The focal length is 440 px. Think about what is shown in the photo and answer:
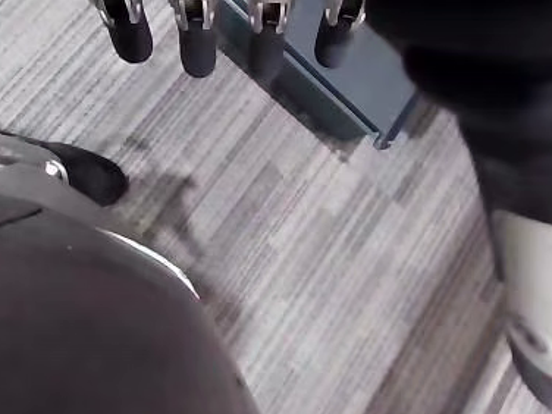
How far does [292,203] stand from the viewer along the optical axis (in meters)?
0.683

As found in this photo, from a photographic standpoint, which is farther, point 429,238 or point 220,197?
point 429,238

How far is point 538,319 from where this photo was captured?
4.22 inches

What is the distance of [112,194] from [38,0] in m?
0.271

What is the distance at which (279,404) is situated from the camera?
680 mm

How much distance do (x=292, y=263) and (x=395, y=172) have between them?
23.1cm

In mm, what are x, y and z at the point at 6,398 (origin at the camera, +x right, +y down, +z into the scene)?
(-58, 41, 97)

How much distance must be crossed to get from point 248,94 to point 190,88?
0.288 ft

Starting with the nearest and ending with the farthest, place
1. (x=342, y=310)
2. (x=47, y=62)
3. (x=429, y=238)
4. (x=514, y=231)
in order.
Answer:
(x=514, y=231) < (x=47, y=62) < (x=342, y=310) < (x=429, y=238)

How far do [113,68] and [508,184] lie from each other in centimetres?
59.7

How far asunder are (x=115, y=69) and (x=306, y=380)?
1.733 ft

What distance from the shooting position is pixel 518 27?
0.061 m

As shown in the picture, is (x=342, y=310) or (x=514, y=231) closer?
(x=514, y=231)

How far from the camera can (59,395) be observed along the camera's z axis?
0.105 metres

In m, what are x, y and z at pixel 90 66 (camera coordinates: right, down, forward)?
(-0.249, -0.189, 0.577)

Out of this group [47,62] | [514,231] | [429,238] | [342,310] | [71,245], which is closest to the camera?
[514,231]

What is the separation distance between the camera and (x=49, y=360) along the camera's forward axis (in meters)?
0.111

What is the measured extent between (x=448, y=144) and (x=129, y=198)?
0.538 meters

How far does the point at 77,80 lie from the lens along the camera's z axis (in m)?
0.572

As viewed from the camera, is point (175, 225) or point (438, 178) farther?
point (438, 178)

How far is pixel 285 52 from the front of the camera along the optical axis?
520 millimetres

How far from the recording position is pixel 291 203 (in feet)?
2.236

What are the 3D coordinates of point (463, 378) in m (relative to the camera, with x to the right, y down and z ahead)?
(0.314, 0.285, 0.802)
